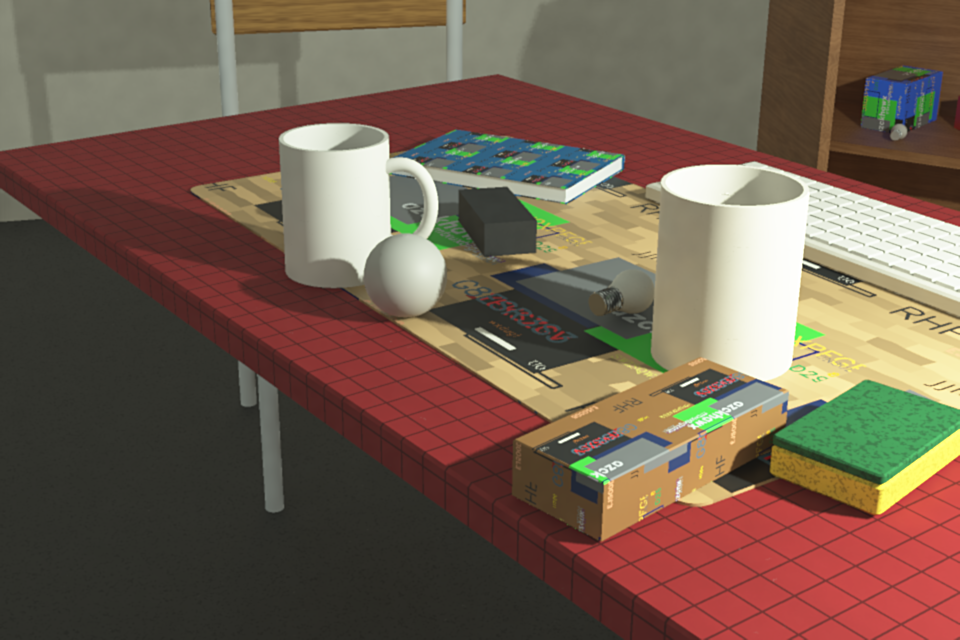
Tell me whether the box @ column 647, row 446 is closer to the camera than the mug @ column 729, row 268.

yes

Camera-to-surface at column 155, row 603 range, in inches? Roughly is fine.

74

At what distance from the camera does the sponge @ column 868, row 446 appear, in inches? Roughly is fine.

28

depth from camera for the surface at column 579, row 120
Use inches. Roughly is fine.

57

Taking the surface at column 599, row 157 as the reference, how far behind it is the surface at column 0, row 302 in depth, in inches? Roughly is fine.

65

